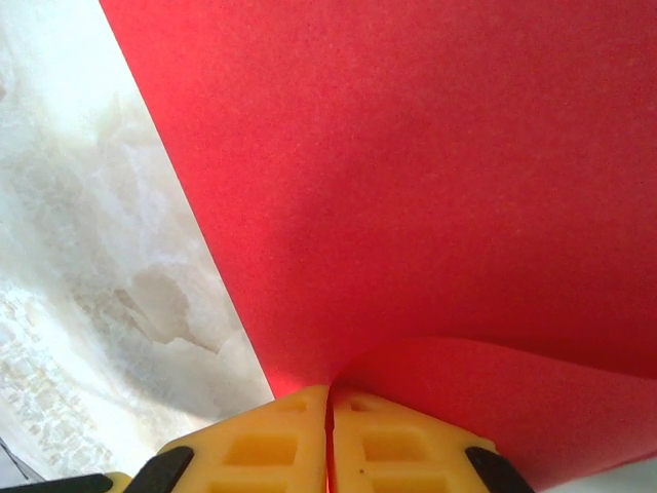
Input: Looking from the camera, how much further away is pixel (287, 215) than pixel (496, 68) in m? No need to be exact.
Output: 0.03
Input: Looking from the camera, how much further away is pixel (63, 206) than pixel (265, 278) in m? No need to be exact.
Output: 0.04
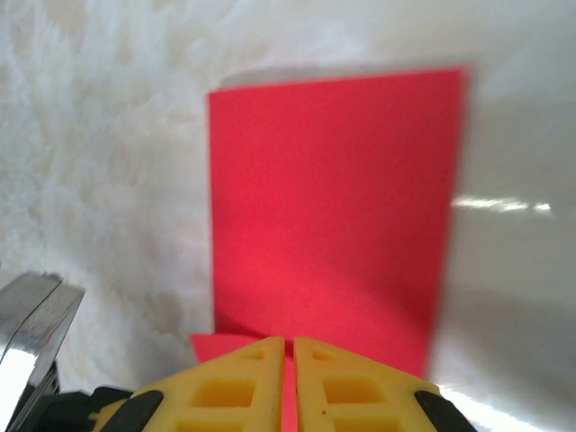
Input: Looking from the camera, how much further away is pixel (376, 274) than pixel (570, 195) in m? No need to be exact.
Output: 0.03
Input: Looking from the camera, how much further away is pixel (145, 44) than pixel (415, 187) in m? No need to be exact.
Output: 0.08
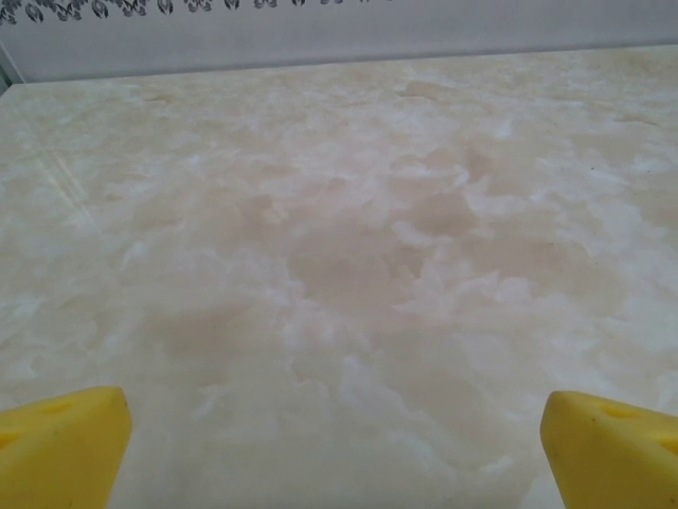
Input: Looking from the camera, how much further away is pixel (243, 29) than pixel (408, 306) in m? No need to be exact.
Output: 0.17
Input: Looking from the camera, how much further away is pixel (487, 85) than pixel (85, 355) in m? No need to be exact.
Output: 0.14
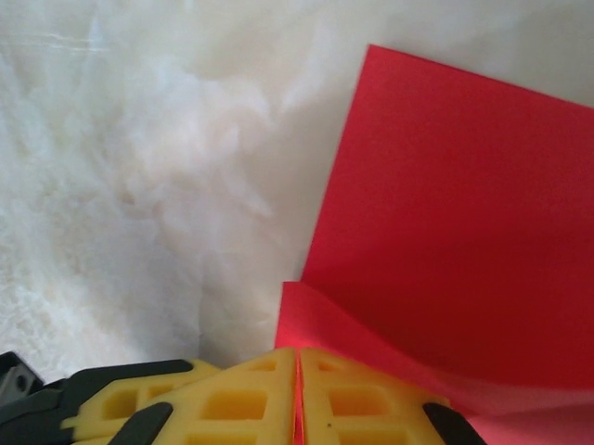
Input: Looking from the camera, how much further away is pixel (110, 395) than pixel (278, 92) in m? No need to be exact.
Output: 0.03
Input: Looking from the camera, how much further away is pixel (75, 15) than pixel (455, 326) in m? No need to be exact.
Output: 0.05
